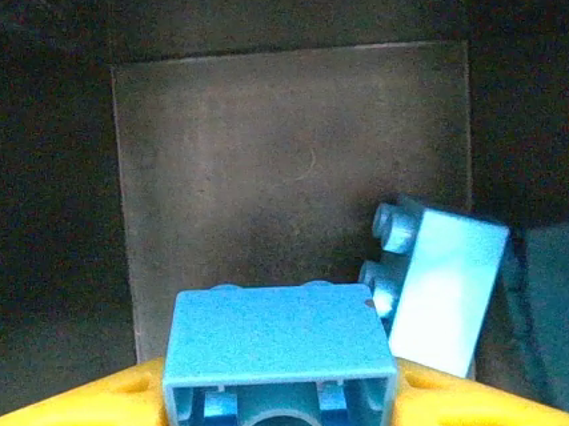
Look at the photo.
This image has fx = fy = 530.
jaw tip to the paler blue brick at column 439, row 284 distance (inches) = 2
